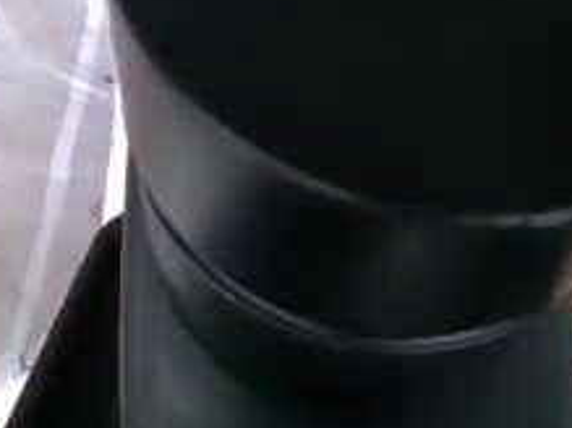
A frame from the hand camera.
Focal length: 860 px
| d(the surface at column 84, row 118, the surface at column 16, row 43) (centimeters) | 6 |
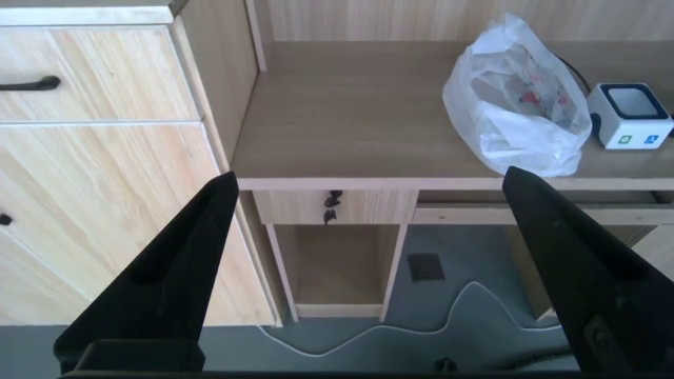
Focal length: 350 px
| d(the surface at column 309, row 317, the surface at column 133, row 162) (centimeters) | 71 |
